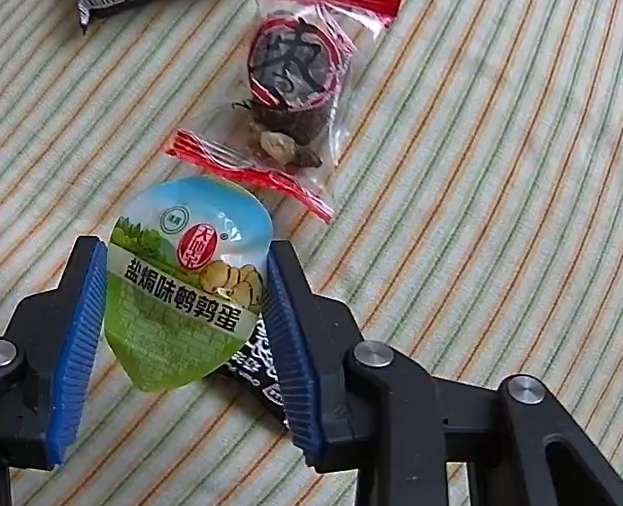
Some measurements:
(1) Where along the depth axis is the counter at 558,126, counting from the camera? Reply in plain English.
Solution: The scene depth at the counter at 558,126 is 17.9 cm.
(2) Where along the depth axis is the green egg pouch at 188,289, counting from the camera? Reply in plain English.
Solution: The scene depth at the green egg pouch at 188,289 is 11.0 cm.
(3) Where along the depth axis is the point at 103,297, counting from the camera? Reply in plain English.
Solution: The scene depth at the point at 103,297 is 11.2 cm.
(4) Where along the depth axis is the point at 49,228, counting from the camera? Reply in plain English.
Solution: The scene depth at the point at 49,228 is 17.0 cm.
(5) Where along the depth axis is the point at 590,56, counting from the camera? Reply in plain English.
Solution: The scene depth at the point at 590,56 is 18.4 cm.
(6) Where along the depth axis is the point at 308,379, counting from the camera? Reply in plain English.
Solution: The scene depth at the point at 308,379 is 8.4 cm.
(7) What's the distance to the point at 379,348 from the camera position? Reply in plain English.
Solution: Along the camera's viewing axis, the point at 379,348 is 9.0 cm out.
